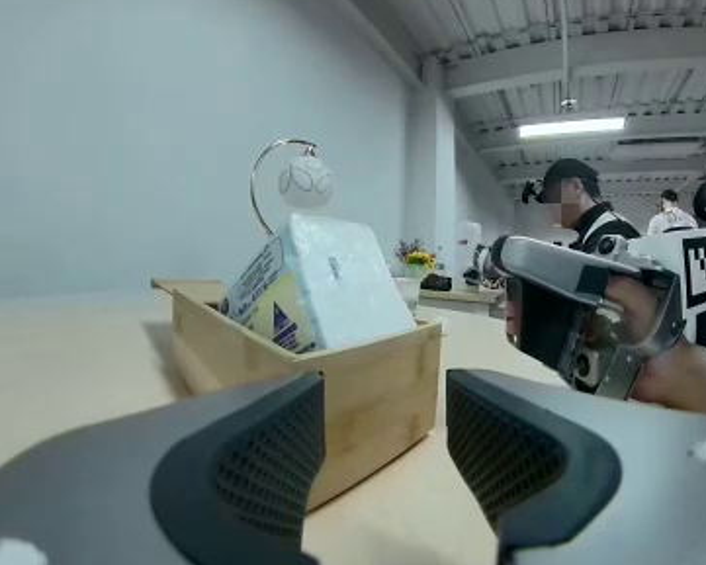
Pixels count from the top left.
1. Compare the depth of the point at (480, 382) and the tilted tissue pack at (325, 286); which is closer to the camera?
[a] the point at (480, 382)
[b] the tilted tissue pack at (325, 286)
a
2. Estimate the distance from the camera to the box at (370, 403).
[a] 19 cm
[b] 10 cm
a
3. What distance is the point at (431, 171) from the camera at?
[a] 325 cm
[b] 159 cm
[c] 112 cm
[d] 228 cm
d
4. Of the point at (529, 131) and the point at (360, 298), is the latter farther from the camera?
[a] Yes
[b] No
b
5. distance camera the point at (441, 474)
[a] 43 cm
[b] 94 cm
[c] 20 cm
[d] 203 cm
c
